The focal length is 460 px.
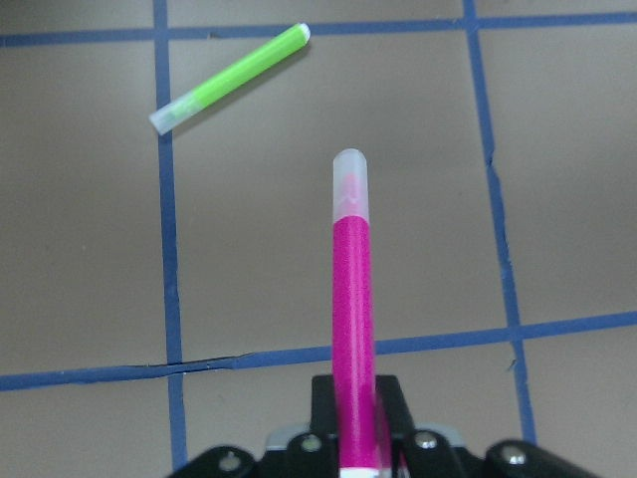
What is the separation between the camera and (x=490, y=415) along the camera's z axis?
318mm

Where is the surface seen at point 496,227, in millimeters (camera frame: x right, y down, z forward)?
(129, -8, 340)

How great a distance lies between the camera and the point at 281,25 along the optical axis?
35.4cm

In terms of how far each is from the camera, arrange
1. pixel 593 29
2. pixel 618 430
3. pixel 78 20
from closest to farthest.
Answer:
pixel 618 430
pixel 78 20
pixel 593 29

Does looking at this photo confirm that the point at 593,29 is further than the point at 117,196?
Yes

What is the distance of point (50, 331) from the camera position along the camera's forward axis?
1.009 ft

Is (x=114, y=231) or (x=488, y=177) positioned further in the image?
(x=488, y=177)

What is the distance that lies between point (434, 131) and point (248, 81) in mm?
144

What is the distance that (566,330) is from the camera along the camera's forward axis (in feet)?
1.084

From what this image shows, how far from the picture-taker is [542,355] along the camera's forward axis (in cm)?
32.7

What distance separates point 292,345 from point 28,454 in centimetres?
18.2

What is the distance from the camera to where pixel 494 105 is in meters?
0.355

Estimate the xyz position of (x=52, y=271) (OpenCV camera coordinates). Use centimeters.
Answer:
(-18.2, 2.2, 31.4)

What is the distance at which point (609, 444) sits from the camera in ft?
1.049

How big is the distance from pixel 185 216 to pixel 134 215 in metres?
0.035

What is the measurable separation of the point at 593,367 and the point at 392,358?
0.145 m

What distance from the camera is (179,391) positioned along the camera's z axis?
305 millimetres

